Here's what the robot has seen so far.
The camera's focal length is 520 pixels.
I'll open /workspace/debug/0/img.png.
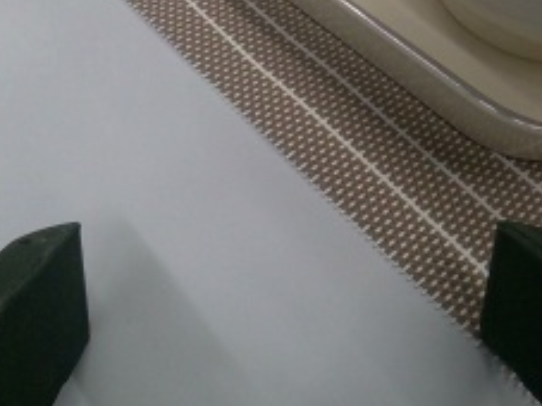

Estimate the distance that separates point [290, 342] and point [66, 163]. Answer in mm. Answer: 65 millimetres
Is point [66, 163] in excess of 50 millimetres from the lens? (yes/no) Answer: yes
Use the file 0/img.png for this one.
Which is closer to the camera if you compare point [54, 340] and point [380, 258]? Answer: point [54, 340]
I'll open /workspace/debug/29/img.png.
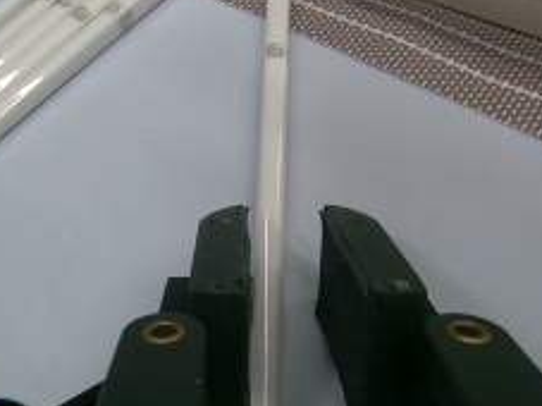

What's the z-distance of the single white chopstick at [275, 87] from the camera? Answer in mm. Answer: 143 millimetres
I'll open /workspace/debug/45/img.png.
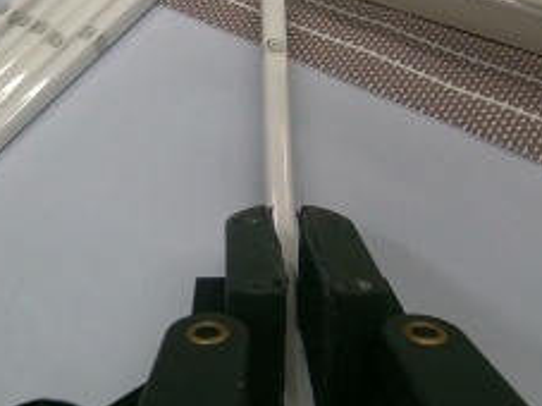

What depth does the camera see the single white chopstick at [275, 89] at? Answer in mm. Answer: 143 millimetres
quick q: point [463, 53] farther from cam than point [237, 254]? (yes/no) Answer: yes
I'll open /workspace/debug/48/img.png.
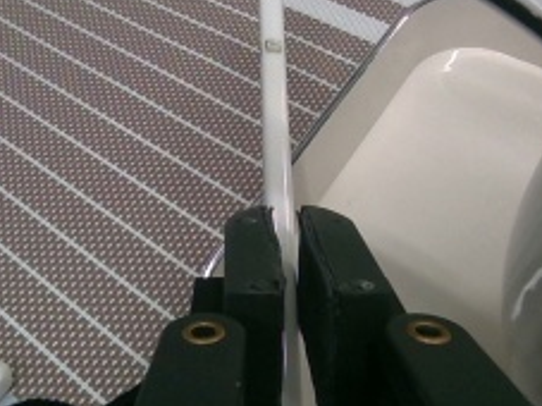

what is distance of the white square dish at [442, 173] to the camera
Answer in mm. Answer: 149 millimetres
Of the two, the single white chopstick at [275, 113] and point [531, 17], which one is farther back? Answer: the single white chopstick at [275, 113]
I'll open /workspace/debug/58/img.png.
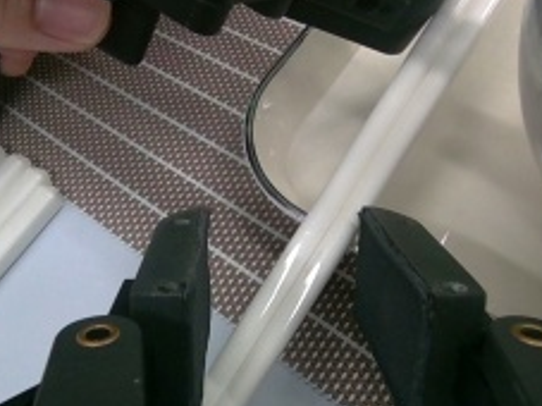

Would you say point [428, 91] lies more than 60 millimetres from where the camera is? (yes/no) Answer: yes
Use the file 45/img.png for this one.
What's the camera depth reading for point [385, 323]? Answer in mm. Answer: 71 millimetres
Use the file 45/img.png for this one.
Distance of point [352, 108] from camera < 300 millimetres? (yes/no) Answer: yes
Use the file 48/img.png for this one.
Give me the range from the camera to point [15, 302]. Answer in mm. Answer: 132 millimetres
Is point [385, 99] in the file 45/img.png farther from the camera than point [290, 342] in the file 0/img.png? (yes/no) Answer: yes
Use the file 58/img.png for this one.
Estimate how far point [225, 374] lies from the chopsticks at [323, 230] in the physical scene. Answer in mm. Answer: 29 millimetres
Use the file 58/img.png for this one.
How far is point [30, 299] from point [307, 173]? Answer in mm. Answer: 81 millimetres
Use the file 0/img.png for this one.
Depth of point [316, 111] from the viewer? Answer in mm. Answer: 127 millimetres
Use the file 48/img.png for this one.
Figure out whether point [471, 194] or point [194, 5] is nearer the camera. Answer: point [471, 194]
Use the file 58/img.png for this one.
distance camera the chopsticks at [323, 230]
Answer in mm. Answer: 91 millimetres
